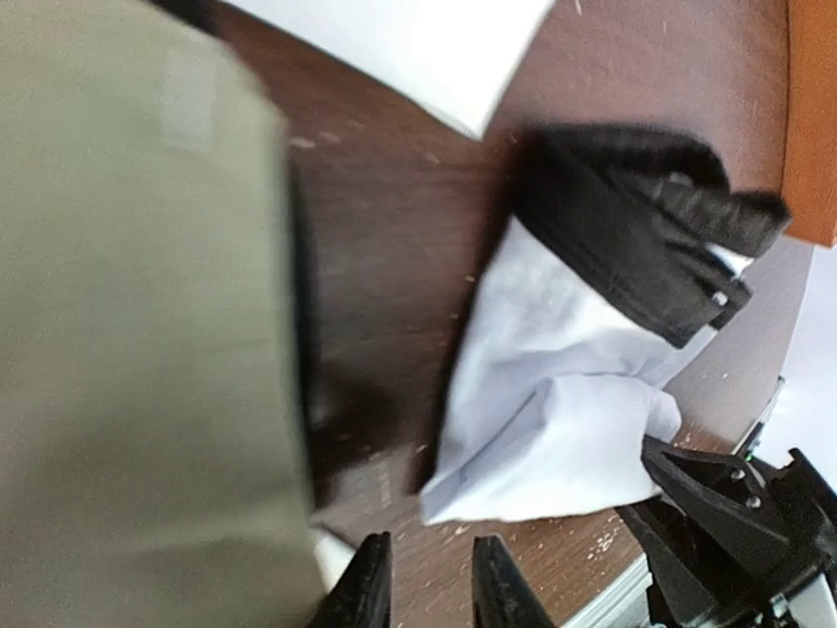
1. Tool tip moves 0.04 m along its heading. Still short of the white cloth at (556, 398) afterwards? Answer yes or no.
no
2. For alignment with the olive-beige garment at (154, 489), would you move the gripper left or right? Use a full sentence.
To bring the tool in line with the olive-beige garment at (154, 489), nudge it left.
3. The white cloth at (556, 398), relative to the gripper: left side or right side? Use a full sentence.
From the hand's current position, the white cloth at (556, 398) is to the right.
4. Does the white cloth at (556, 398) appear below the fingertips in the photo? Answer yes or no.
No.
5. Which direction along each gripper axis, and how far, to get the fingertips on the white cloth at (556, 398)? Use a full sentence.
The fingertips will meet the white cloth at (556, 398) after a gripper-frame move of 0.028 m right, 0.030 m up and 0.021 m forward.
